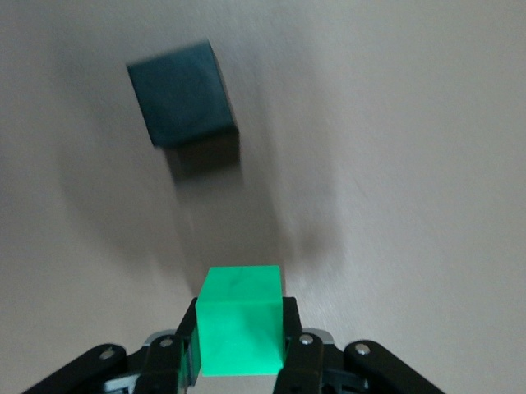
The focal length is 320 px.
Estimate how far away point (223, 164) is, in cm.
16.2
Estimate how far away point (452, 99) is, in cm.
16.0
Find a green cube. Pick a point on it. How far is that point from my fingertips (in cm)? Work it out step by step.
Where the fingertips would meet: pixel (244, 313), depth ≈ 16.4 cm
Green cube: pixel (240, 300), depth ≈ 12.6 cm
Forward = object depth - fingertip depth = 12.6 - 16.4 = -3.8 cm
Right of the fingertips ≈ 0.1 cm
Down from the fingertips ≈ -1.9 cm
Total distance = √(forward² + right² + down²) = √((-3.8)² + 0.1² + (-1.9)²) = 4.2 cm
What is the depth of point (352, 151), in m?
0.162
